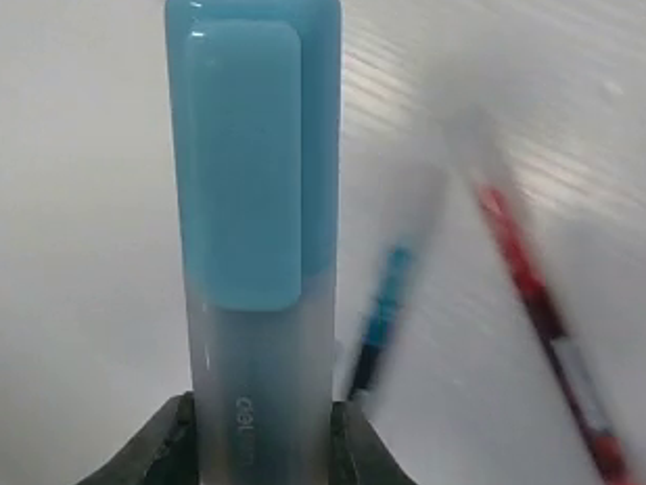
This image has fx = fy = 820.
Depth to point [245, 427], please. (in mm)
130 mm
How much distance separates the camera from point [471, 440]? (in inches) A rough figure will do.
11 in
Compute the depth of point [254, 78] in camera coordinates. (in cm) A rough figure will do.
11 cm
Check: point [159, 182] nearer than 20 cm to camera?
Nope
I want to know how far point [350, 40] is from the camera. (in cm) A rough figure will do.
30 cm
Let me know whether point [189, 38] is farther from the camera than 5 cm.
Yep
